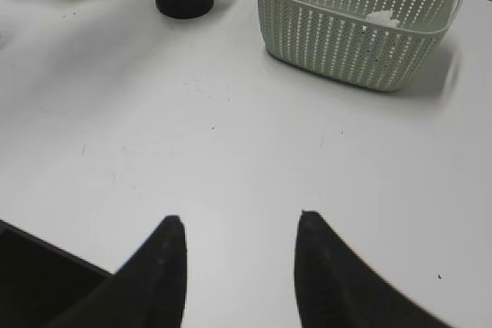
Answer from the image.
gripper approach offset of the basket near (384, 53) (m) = 0.336
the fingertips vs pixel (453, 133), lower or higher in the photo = lower
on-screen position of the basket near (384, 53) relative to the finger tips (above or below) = above
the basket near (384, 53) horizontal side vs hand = right
